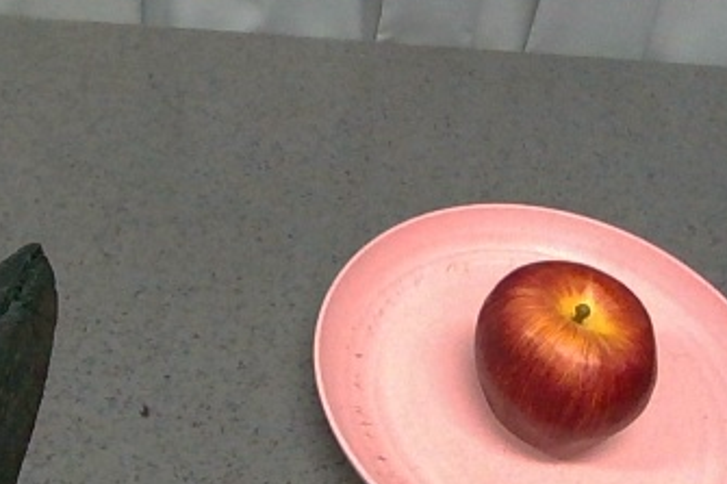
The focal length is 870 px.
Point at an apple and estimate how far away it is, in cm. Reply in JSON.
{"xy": [563, 335], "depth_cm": 37.0}
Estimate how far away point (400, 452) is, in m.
0.391
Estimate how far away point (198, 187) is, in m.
0.556
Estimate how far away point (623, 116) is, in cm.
66.0
